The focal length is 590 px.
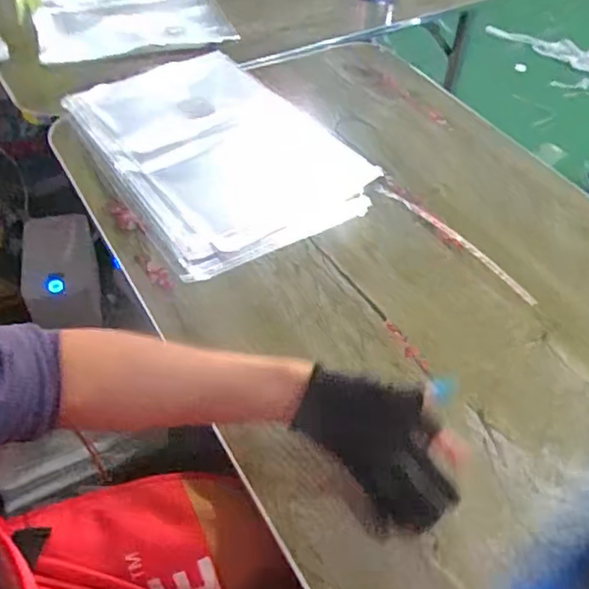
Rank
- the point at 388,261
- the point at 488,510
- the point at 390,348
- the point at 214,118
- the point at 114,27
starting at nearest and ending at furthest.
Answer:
the point at 488,510, the point at 390,348, the point at 388,261, the point at 214,118, the point at 114,27

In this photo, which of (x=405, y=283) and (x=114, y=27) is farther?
(x=114, y=27)

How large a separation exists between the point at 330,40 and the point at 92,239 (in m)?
0.580

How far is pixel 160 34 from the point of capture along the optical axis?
0.994 metres

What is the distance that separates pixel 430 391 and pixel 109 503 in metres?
0.299

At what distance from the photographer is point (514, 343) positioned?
625 millimetres

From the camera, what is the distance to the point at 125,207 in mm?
727

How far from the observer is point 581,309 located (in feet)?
2.248

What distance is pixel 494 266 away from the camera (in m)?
0.704

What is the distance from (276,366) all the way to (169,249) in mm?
261

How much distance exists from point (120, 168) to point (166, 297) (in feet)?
0.705

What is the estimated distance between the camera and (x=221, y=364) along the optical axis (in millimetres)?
474

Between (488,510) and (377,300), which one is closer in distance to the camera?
(488,510)

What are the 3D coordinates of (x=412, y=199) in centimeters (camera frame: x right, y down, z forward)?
(15.2, -12.2, 76.1)

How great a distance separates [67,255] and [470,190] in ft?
2.562

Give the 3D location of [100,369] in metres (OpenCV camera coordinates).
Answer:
(-0.152, 0.059, 0.462)

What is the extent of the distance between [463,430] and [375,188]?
354mm

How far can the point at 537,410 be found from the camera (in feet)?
1.899

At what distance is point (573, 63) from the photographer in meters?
1.873

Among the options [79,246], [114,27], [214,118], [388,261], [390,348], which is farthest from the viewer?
[79,246]

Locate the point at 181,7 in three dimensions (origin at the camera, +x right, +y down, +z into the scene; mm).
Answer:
(-193, -492, 1013)

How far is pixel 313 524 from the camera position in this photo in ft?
1.637

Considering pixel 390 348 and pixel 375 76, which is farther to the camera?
pixel 375 76
